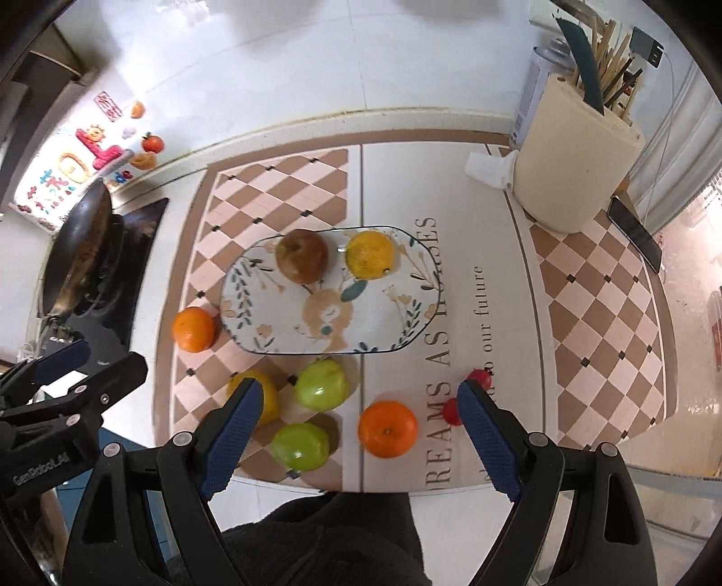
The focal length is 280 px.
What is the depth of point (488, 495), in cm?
86.0
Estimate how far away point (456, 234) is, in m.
0.358
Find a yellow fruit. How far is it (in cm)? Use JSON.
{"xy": [370, 255], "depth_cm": 30.1}
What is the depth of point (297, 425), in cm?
27.7
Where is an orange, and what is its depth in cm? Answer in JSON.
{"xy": [194, 329], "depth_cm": 32.1}
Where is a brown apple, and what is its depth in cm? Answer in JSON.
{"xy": [303, 256], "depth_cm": 30.6}
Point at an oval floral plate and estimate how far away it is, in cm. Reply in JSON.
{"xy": [293, 334], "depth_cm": 33.4}
